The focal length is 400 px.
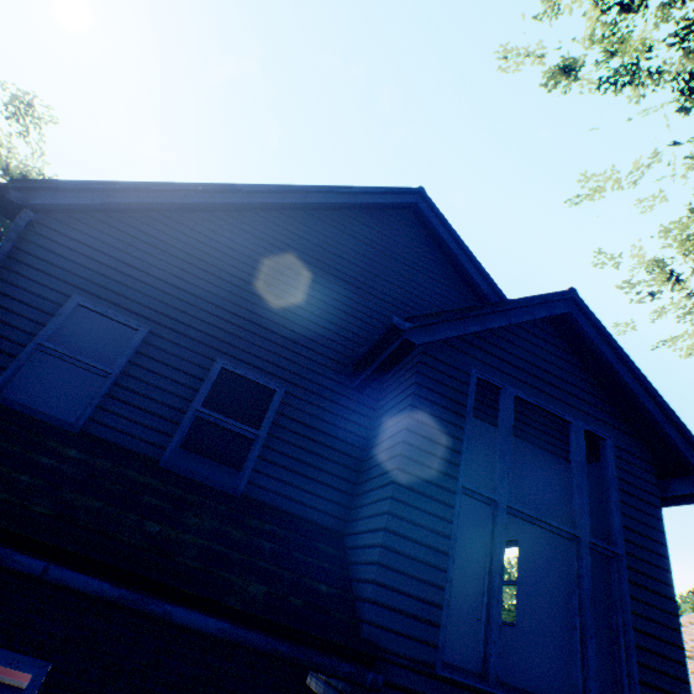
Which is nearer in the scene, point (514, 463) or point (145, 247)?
point (145, 247)

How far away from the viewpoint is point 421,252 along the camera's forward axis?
8.19 m

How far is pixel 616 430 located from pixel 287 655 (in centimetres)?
567

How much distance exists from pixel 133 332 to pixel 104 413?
6.60 metres

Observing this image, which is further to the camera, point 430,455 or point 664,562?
point 664,562

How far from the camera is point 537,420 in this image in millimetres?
7234

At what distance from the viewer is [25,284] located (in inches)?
197

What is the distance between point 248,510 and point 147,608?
5.72ft

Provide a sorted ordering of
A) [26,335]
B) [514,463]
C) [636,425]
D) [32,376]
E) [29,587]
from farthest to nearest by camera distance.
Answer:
[514,463], [32,376], [636,425], [26,335], [29,587]

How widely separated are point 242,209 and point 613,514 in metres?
7.28

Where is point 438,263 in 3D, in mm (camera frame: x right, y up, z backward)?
(1899, 1724, -8229)

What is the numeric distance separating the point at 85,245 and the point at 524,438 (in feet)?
24.8

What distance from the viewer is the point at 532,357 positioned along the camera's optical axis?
6.22 meters

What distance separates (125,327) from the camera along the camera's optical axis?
385 inches

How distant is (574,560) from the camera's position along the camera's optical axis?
4.88m

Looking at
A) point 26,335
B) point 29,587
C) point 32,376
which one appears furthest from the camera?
point 32,376

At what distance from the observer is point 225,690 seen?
393cm

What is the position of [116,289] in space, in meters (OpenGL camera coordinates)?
(-3.19, 0.80, -5.42)

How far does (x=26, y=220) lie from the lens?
507 cm

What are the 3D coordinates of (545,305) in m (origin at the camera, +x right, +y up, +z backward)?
(3.00, 0.63, -6.06)

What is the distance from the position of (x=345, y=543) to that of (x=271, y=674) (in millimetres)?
1496

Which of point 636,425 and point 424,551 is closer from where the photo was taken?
point 424,551

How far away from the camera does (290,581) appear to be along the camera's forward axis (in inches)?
151
